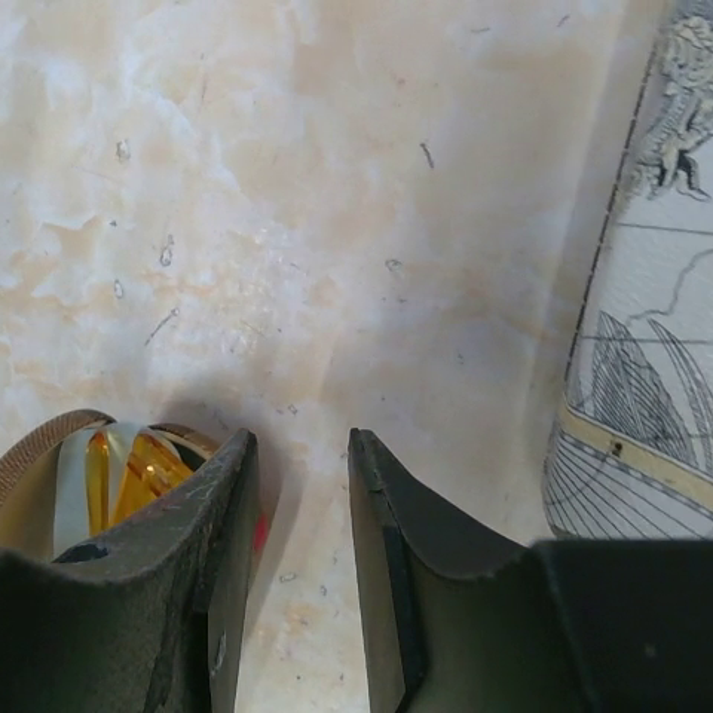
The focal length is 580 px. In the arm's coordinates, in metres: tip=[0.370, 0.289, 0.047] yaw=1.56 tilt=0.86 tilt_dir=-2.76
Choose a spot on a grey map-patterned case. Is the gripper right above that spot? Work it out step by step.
Grey map-patterned case: at (675, 431)
Spot straight below the gripper: (349, 418)
Gap right in the picture ≈ 0.081 m
Gap up in the picture ≈ 0.011 m (measured parallel to the ground, though from here the point appears below the landing spot)
Picture right, in the arm's axes = (cos(yaw), sin(yaw)) = (cos(1.56), sin(1.56)) = (0.011, 1.000)
Picture up, in the arm's axes = (-sin(yaw), cos(yaw)) = (-1.000, 0.011)
Move = gap right * picture right + gap up * picture up = 0.081 * (0.011, 1.000) + 0.011 * (-1.000, 0.011) = (-0.010, 0.081) m
Goal = tip + move = (0.370, 0.289) + (-0.010, 0.081) = (0.360, 0.370) m
Distance to move = sqrt((-0.010)^2 + 0.081^2) = 0.082 m
Lined up (within 0.02 m)? 0.082 >= 0.02, so no
